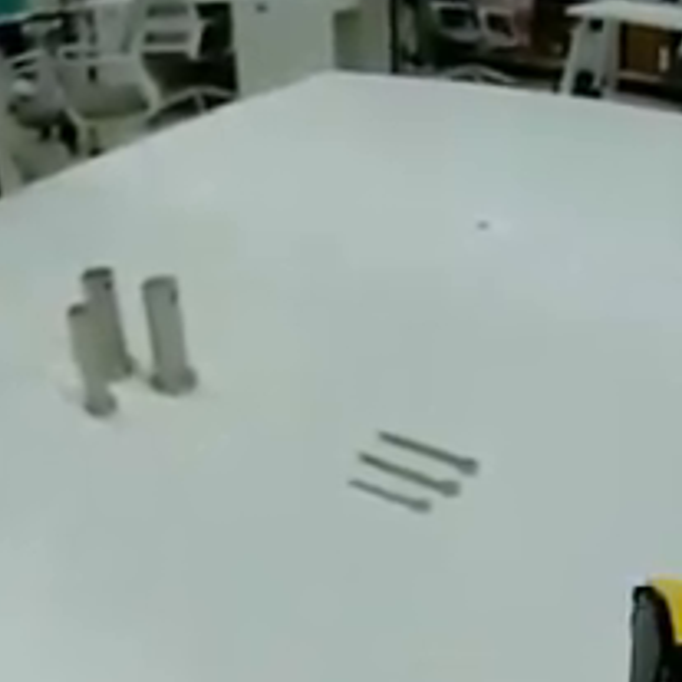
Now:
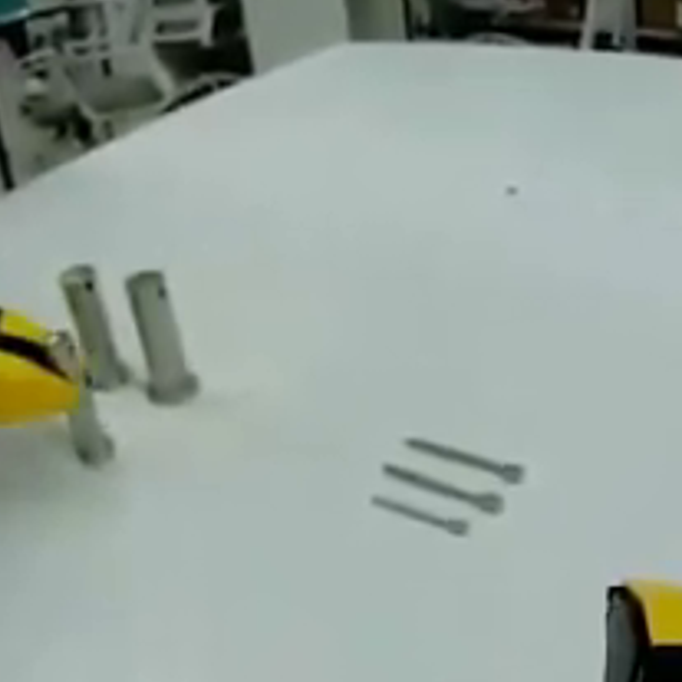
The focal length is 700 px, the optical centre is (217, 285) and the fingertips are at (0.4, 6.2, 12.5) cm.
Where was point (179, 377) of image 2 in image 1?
[180, 371]
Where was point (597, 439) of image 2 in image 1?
[547, 444]
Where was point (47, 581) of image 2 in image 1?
[50, 542]
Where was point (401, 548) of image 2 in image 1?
[372, 529]
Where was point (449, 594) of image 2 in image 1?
[414, 572]
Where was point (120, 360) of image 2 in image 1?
[128, 354]
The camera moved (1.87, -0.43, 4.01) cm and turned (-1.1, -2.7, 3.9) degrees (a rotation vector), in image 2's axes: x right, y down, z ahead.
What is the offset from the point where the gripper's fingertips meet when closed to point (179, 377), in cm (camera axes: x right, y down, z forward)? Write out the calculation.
Same point in image 1: (180, 371)
Lens distortion: small
Without the rotation = (180, 371) rotated by (1.1, 2.7, -3.9) degrees = (218, 358)
Disparity in x = 218 - 179 = 39 px
Pixels from centre = 218 - 217 = 1 px
Depth = (focal length * move right - pixels from centre * move ahead) / disparity = (700 * 1.87 - 1 * 4.01) / 39 = (1309 - 4.01) / 39 = 1304.99 / 39 = 33.5 cm
Right of the camera = (x - centre x) * depth / focal length = (179 - 217) * 33.5 / 700 = -1.8 cm
Down from the camera = (y - centre y) * depth / focal length = (377 - 285) * 33.5 / 700 = 4.4 cm
Offset = (right, down, depth) - fingertips = (-1.8, 4.4, 33.5) - (0.4, 6.2, 12.5) = (-2.2, -1.8, 21.0) cm
Is that point where the fingertips would close? no
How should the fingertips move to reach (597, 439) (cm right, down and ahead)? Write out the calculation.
Same point in image 1: (547, 444)
Lens distortion: too large to triangulate
Depth by eye: about 26.2 cm
Right of the camera: about 16.3 cm
Down from the camera: about 6.6 cm
Offset = (right, down, depth) - fingertips = (16.3, 6.6, 26.2) - (0.4, 6.2, 12.5) = (15.9, 0.4, 13.7) cm
Is that point where the fingertips would close? no
